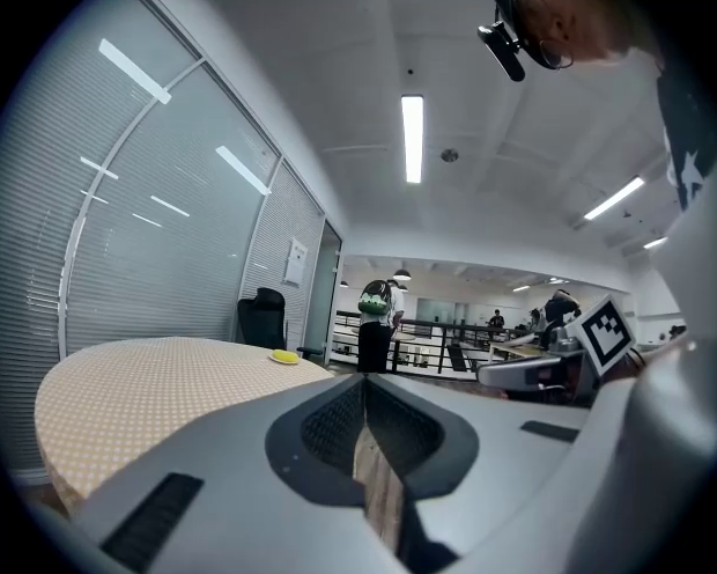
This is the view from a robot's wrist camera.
Is the corn cob seen at (283, 357) farther from the camera than pixel (246, 181)? Return a boolean.
Answer:
False
Tell me how far it is between the corn cob seen at (283, 357) and pixel (441, 234). Give it in metres. Just the number.
Answer:
3.19
Need to know the nearer one: pixel (393, 232) or pixel (440, 162).
Answer:
pixel (440, 162)
Determine the distance from pixel (340, 211) to pixel (246, 181). Give it in metres. Just the number.
Answer:
2.05
the depth at pixel (441, 234) in metres? Just the number.
Answer:
2.99
What's the depth to pixel (376, 171) in metres? Just the number.
Answer:
2.52
Please give distance of pixel (393, 232) from pixel (376, 171). Give it in metres. Just the number.
Answer:
1.14
